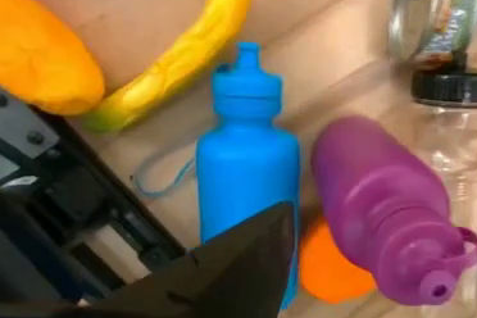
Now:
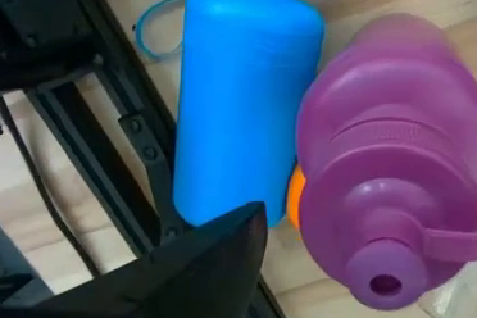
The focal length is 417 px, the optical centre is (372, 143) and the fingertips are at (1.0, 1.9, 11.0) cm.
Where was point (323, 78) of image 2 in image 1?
[337, 194]
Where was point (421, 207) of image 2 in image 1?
[435, 250]
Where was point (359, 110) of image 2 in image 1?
[370, 205]
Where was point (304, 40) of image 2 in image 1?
[287, 157]
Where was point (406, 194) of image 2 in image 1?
[427, 246]
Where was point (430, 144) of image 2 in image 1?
[429, 217]
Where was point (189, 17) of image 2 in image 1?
[201, 165]
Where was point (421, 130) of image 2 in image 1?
[420, 210]
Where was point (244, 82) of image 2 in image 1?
[255, 200]
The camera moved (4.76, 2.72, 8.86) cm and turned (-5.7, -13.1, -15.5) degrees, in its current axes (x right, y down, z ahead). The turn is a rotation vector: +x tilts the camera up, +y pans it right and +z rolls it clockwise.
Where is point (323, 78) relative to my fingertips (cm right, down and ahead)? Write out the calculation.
Same point in image 1: (337, 194)
Lens distortion: small
With the camera's turn undone = (337, 194) rotated by (5.7, 13.1, 15.5) degrees = (425, 154)
Parallax in x = 425 − 323 = 102 px
Pixels from centre = 425 − 372 = 53 px
Depth = (focal length × move right − pixels from centre × move ahead) ÷ parallax = (417 × 4.76 − 53 × 8.86) ÷ 102 = (1984.92 − 469.58) ÷ 102 = 1515.34 ÷ 102 = 14.9 cm
Right of the camera = (x − centre x) × depth ÷ focal length = (323 − 372) × 14.9 ÷ 417 = -1.8 cm
Down from the camera = (y − centre y) × depth ÷ focal length = (78 − 143) × 14.9 ÷ 417 = -2.3 cm
Offset = (right, down, depth) − fingertips = (-1.8, -2.3, 14.9) − (1.0, 1.9, 11.0) = (-2.8, -4.2, 3.9) cm
Between the fingers? no
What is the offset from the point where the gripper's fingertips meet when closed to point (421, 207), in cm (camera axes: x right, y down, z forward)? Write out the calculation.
Same point in image 1: (435, 250)
Lens distortion: small
With the camera's turn undone = (435, 250) rotated by (5.7, 13.1, 15.5) degrees = (507, 238)
Parallax in x = 507 − 421 = 86 px
Pixels from centre = 507 − 372 = 135 px
Depth = (focal length × move right − pixels from centre × move ahead) ÷ parallax = (417 × 4.76 − 135 × 8.86) ÷ 86 = (1984.92 − 1196.1) ÷ 86 = 788.82 ÷ 86 = 9.2 cm
Right of the camera = (x − centre x) × depth ÷ focal length = (421 − 372) × 9.2 ÷ 417 = 1.1 cm
Down from the camera = (y − centre y) × depth ÷ focal length = (207 − 143) × 9.2 ÷ 417 = 1.4 cm
Offset = (right, down, depth) − fingertips = (1.1, 1.4, 9.2) − (1.0, 1.9, 11.0) = (0.1, -0.5, -1.8) cm
Between the fingers? maybe
